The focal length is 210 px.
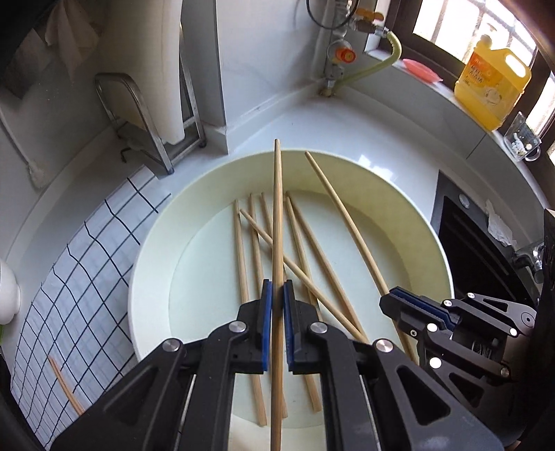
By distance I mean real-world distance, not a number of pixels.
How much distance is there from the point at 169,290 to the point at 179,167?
0.193 m

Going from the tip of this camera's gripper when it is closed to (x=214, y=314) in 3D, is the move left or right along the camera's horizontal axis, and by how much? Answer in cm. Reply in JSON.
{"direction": "left", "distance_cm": 5.9}

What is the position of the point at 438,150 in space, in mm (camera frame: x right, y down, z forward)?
(369, -188, 353)

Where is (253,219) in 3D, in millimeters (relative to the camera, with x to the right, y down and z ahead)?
(-25, -14, 226)

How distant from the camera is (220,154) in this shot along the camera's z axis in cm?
30.7

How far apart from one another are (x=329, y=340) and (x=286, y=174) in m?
0.192

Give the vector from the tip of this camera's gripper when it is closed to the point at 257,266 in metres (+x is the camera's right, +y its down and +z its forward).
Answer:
(-0.019, -0.002, 0.075)

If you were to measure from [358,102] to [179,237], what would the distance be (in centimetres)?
46.4

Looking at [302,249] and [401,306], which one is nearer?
[401,306]

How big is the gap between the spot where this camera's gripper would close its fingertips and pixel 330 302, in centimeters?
8.5

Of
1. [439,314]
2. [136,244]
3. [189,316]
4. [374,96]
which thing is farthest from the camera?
[374,96]

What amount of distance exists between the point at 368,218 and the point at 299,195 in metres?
0.090

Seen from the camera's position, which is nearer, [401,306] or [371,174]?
[401,306]

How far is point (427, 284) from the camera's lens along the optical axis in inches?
7.20

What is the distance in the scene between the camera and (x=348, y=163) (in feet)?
0.684

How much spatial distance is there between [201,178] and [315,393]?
0.228 metres

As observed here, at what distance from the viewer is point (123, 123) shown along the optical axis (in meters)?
0.314

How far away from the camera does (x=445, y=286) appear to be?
156 mm

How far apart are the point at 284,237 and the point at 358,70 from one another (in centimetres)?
40.8

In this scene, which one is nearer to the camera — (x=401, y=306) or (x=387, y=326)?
(x=401, y=306)

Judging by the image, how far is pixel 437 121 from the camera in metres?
0.312

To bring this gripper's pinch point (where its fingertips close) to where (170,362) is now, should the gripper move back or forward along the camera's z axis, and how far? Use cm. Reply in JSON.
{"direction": "back", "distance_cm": 7.4}

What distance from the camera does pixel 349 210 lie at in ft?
0.806

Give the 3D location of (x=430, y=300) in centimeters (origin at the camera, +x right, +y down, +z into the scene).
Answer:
(10.8, 4.8, 11.6)

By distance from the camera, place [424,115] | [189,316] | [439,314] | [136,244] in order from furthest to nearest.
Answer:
[424,115] → [136,244] → [189,316] → [439,314]

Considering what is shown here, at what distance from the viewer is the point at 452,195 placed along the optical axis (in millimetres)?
319

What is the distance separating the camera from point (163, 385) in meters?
0.046
